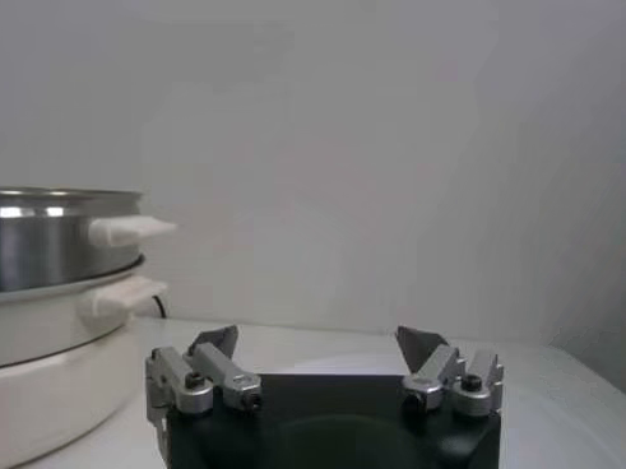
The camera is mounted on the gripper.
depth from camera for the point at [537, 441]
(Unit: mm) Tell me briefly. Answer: 392mm from the camera.
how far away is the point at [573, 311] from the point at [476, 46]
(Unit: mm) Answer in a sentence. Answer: I get 430mm.
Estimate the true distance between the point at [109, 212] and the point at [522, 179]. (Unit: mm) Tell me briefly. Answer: Approximately 571mm.
